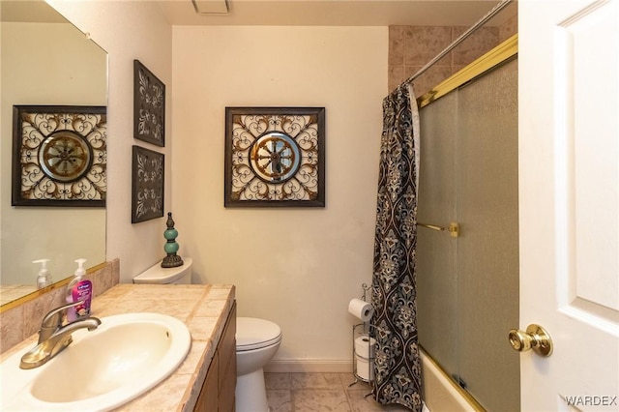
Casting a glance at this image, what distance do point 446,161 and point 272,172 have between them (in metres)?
1.09

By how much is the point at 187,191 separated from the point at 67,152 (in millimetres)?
968

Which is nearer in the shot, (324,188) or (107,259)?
(107,259)

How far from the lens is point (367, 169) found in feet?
6.61

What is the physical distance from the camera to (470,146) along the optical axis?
1.34 m

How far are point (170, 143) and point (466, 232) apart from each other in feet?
6.34

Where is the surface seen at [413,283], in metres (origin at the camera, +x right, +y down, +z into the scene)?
(0.60, 0.45, 1.60)

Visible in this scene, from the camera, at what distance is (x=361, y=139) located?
6.59ft

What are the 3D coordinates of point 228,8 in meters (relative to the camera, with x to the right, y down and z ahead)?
(-0.51, -1.26, 1.77)

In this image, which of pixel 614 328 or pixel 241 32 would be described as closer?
pixel 614 328

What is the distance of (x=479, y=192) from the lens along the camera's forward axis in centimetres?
129

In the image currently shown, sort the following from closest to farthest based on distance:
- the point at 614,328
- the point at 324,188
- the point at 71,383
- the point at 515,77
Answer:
the point at 614,328, the point at 71,383, the point at 515,77, the point at 324,188

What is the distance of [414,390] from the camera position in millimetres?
1576

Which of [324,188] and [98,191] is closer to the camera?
[98,191]

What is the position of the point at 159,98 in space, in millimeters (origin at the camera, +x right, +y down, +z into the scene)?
(-935, -670, 1729)

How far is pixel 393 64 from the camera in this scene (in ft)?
6.54

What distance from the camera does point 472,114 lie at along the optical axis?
132cm

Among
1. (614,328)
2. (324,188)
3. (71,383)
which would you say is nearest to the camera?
(614,328)

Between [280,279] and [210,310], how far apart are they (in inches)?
39.6

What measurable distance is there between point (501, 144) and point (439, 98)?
517 mm

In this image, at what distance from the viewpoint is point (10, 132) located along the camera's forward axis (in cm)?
77

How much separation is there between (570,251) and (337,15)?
1.91m

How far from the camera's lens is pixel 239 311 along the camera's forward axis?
6.51 ft
